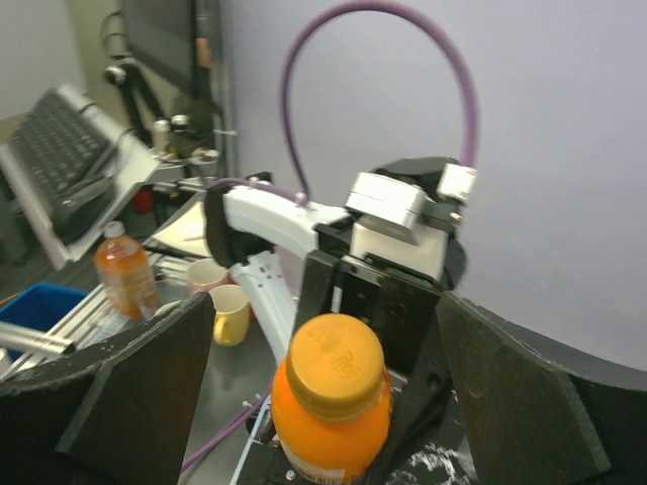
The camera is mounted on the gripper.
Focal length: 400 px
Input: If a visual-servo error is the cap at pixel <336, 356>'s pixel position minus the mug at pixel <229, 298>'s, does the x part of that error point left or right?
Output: right
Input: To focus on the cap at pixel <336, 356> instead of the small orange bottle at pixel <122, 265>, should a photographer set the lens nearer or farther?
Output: nearer
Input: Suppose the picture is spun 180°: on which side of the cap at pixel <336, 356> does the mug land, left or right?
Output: right
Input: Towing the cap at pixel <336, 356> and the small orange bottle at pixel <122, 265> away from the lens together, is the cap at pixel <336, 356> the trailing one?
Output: yes
